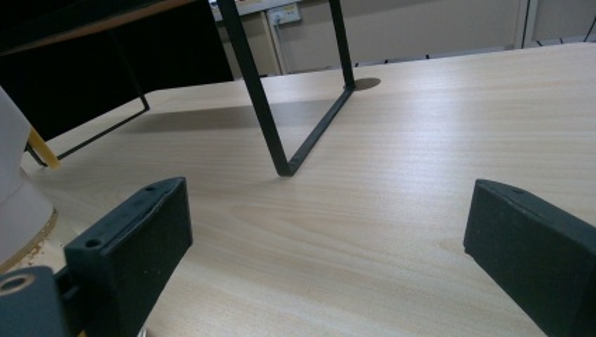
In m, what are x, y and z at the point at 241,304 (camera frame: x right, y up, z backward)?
(-0.019, -0.045, -0.100)

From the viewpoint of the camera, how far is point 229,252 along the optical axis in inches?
4.85

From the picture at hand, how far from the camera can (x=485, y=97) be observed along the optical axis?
0.194m

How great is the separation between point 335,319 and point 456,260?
0.043 metres

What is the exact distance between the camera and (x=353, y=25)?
124.8 centimetres

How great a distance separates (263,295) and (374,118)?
0.468 ft

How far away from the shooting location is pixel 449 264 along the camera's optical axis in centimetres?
9.6

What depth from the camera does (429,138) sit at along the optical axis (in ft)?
0.545

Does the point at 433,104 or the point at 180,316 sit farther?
the point at 433,104

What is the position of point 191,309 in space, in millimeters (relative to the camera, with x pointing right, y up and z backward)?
(-36, -48, -103)

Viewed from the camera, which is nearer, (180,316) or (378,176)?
(180,316)

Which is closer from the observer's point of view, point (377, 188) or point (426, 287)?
point (426, 287)

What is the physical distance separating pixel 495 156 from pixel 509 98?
0.233ft

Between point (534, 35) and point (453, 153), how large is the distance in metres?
1.199

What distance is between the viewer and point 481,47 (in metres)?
1.103

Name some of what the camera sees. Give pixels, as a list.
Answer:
- shelf leg (263, 98)

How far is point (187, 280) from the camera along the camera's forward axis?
11.5 centimetres

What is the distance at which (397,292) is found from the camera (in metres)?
0.091
